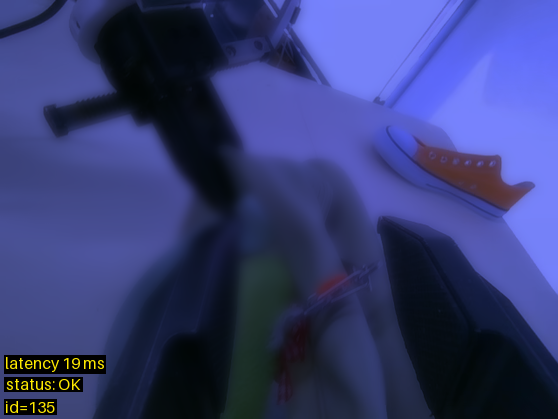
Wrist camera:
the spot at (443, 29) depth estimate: 103.2 cm
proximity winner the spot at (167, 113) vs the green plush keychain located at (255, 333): The green plush keychain located at (255, 333)
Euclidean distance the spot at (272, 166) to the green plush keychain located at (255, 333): 7.7 cm
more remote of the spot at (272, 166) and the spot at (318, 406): The spot at (272, 166)
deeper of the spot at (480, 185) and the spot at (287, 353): The spot at (480, 185)
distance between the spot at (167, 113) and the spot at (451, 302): 14.7 cm
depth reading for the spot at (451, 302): 6.2 cm
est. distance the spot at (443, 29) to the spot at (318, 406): 120.9 cm
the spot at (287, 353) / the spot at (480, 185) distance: 54.1 cm
